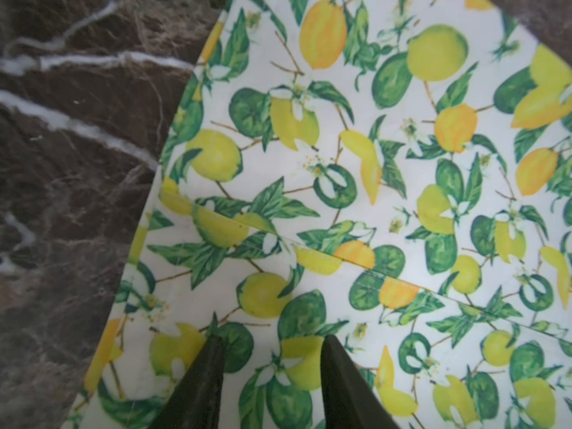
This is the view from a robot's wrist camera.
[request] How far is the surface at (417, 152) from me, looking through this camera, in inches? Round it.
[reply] Around 5 in
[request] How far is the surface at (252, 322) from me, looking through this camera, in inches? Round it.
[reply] Around 4 in
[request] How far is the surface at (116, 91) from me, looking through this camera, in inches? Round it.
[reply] Around 4 in
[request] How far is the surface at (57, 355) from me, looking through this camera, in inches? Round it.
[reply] Around 3 in
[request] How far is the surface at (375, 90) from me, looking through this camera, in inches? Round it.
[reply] Around 5 in
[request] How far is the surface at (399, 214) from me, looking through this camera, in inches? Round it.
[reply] Around 5 in
